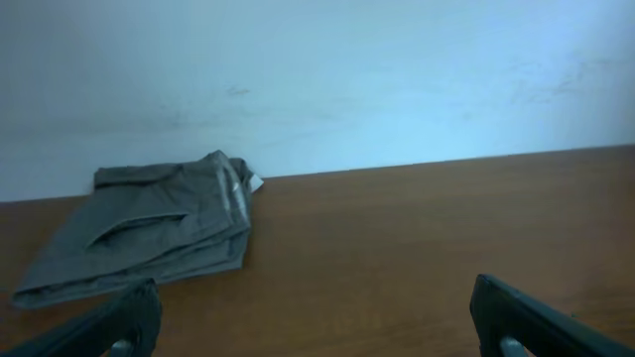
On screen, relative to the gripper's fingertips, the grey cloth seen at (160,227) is higher.
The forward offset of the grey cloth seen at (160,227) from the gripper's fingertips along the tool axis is 27.9 centimeters.
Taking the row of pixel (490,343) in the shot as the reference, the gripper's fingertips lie above it.
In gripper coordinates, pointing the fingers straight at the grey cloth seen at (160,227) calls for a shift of 20.7 centimeters to the left and 17.0 centimeters down.
